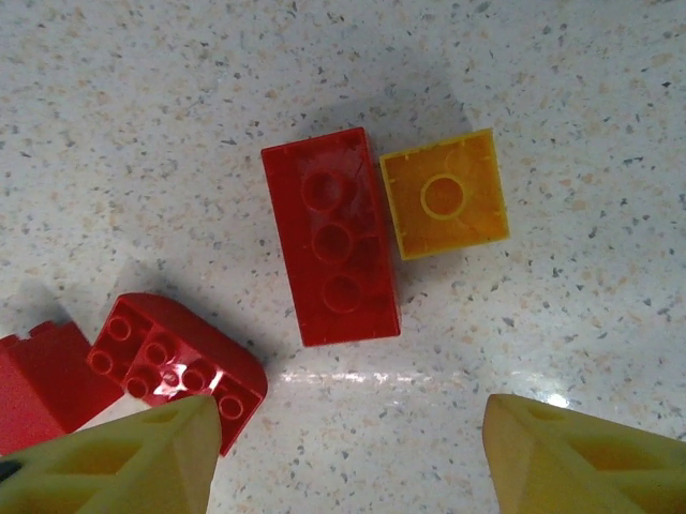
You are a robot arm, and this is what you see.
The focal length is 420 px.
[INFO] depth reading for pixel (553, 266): 14 centimeters
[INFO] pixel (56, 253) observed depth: 17 centimeters
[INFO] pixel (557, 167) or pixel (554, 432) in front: Pixel (554, 432)
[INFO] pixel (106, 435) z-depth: 7 centimeters
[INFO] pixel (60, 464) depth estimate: 6 centimeters
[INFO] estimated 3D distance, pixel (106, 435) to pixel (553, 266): 13 centimeters
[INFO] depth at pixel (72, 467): 7 centimeters
